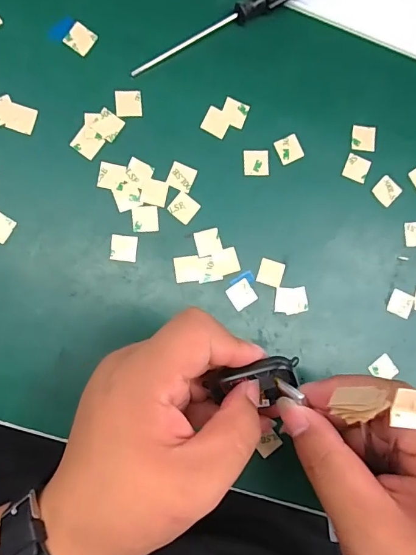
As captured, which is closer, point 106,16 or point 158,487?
point 158,487

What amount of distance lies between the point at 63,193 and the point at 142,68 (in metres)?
0.090

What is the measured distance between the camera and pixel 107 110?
0.260 m

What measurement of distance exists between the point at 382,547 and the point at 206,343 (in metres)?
0.110

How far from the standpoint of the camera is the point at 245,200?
0.271 metres

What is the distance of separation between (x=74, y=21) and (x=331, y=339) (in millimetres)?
249

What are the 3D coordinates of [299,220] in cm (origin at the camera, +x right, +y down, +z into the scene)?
(5.8, -3.5, 27.6)

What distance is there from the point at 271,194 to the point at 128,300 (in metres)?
0.112

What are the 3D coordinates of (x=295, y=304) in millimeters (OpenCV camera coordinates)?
(54, 18, 269)

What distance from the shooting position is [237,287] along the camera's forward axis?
0.264 m

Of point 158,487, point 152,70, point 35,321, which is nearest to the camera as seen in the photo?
point 158,487

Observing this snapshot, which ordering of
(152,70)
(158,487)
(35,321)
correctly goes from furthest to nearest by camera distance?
(152,70)
(35,321)
(158,487)

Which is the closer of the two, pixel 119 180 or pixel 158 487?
pixel 158 487

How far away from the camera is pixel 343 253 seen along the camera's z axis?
0.914 ft

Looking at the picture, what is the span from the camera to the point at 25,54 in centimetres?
25.6

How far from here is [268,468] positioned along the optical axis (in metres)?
0.257

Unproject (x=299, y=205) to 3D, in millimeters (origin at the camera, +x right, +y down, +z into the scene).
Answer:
(57, -45, 277)

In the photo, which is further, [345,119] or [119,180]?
[345,119]

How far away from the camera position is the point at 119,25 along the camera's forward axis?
0.265 metres

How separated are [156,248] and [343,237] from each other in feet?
0.393

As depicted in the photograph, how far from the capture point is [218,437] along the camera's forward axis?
185mm

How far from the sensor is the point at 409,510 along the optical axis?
6.81 inches

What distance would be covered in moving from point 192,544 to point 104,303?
162 mm
